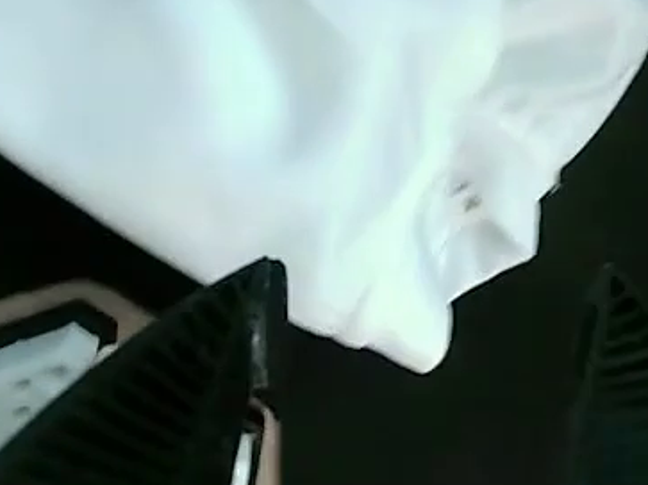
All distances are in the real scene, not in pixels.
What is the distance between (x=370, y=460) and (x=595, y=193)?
107mm

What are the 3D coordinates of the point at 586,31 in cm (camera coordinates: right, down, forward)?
(6.7, -5.4, 20.2)

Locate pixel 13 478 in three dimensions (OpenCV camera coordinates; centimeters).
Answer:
(-3.3, 2.5, 8.9)

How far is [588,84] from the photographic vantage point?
8.20 inches

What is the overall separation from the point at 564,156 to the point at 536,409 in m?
0.082

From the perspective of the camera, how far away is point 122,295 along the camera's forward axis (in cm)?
23.4

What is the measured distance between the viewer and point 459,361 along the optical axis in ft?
0.800

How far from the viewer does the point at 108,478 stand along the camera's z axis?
9.1 centimetres

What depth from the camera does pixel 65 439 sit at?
0.094 metres

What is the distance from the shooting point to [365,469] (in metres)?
0.258

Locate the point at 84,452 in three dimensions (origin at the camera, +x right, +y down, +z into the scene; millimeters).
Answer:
(-27, 23, 93)

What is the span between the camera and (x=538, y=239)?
9.00 inches

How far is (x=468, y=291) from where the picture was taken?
23.4cm

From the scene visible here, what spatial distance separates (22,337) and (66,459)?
0.155 meters

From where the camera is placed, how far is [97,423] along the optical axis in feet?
0.318

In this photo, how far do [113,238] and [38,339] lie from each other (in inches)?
1.50

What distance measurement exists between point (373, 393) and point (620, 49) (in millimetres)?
121

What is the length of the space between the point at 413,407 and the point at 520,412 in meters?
0.033
